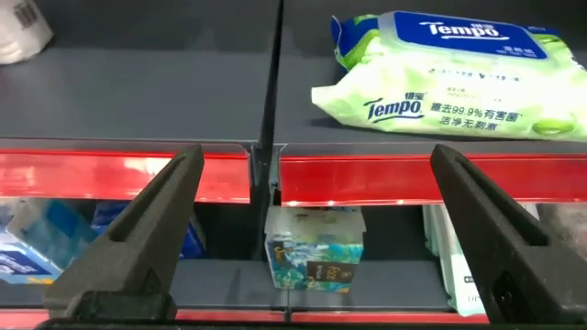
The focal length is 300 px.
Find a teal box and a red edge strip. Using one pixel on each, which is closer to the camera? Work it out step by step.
Teal box: pixel (315, 235), depth ~ 40.5 cm
Red edge strip: pixel (35, 316), depth ~ 54.8 cm
Depths: 40.5 < 54.8
Answer: teal box
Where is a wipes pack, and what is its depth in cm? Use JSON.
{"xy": [457, 76], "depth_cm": 18.8}
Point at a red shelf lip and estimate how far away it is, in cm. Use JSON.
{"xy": [326, 180], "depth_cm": 22.0}
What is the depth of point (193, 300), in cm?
55.5
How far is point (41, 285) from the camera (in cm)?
57.4
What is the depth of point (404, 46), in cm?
19.4
